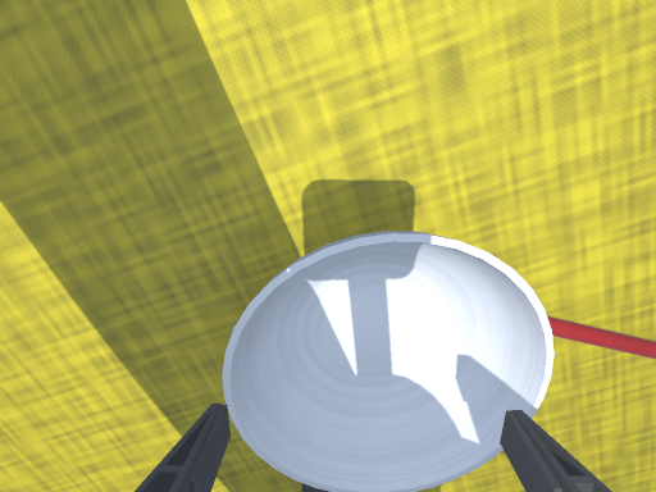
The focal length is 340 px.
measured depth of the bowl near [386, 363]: 18.2 cm
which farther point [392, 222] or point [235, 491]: Point [235, 491]
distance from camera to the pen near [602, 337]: 17.5 cm
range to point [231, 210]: 15.3 cm
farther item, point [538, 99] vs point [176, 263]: Point [176, 263]
